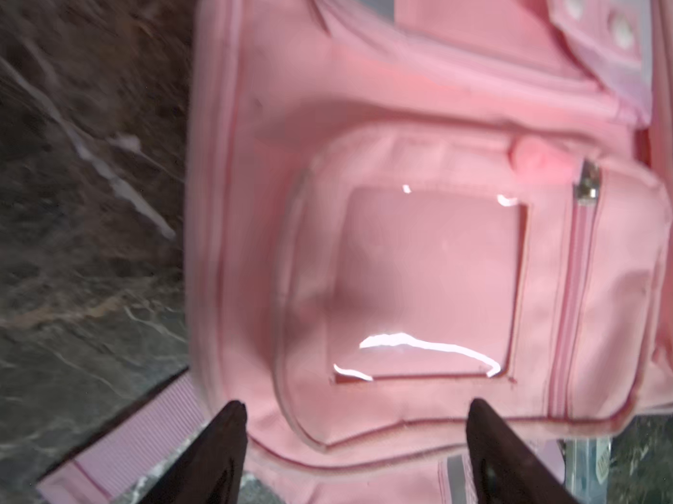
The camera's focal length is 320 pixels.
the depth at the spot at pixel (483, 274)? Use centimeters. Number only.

12.2

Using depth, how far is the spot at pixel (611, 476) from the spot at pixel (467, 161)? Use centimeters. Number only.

42.2

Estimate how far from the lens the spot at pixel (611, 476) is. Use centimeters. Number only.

34.1

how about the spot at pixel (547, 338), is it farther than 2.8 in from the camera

yes

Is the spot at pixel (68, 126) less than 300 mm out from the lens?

yes

